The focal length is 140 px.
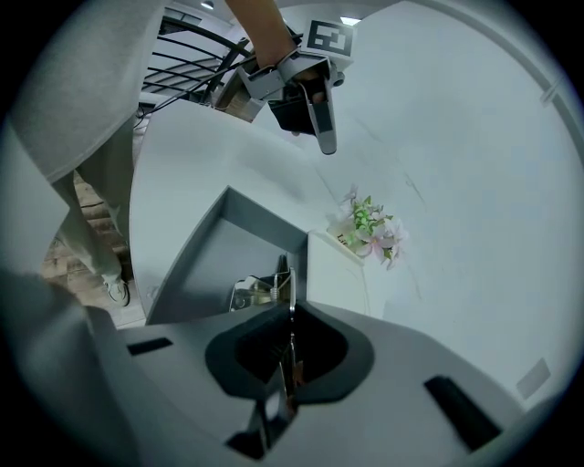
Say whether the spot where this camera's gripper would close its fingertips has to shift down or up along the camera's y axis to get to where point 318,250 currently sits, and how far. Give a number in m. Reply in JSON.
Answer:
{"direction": "up", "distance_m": 0.031}

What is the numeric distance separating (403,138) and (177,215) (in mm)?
689

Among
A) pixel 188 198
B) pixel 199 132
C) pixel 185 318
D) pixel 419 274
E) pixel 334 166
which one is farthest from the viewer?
pixel 334 166

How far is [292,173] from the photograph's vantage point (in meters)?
0.417

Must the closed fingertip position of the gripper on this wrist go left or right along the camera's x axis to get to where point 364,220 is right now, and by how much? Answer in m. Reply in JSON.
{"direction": "right", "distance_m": 0.150}

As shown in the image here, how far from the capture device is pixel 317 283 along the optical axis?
0.482 ft

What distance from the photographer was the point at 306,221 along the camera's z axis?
339 mm

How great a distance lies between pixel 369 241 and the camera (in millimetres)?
247

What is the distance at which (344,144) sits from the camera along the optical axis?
517 mm

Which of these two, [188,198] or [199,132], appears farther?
[199,132]

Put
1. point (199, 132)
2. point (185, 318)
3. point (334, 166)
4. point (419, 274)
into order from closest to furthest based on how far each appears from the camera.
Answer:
1. point (185, 318)
2. point (199, 132)
3. point (419, 274)
4. point (334, 166)

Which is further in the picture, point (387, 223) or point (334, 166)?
point (334, 166)

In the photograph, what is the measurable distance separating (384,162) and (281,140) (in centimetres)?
42.1

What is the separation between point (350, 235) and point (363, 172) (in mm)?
361

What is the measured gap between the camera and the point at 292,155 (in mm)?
502

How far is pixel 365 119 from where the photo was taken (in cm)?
44.3

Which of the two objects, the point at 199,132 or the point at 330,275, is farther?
the point at 199,132

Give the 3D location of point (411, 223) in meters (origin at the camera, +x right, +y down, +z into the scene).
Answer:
(0.425, -0.035, 0.410)

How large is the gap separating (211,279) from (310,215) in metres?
0.289

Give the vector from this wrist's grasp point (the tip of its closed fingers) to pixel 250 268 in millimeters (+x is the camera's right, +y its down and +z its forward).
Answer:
(-49, -8, 63)

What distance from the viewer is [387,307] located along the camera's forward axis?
48.5 centimetres

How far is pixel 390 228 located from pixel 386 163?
14.46 inches

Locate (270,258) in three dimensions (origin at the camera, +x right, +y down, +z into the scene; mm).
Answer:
(-35, 37, 197)

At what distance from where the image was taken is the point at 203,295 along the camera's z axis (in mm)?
118

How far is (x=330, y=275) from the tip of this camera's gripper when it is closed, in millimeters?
83

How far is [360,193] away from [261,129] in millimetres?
455

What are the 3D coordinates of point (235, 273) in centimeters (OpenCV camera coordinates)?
(-7.0, 4.7, 15.4)
